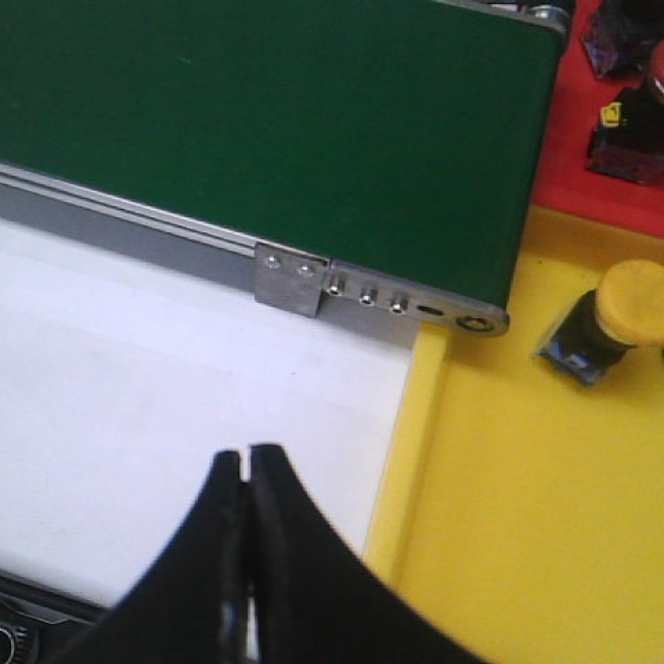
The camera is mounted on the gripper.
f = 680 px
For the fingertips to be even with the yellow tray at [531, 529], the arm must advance 170 mm.
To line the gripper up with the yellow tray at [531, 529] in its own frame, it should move 132 mm to the right and 136 mm down.
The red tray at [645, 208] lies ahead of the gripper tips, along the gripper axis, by 281 mm.
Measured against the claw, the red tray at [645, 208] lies right.
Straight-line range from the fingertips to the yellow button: 234 mm.
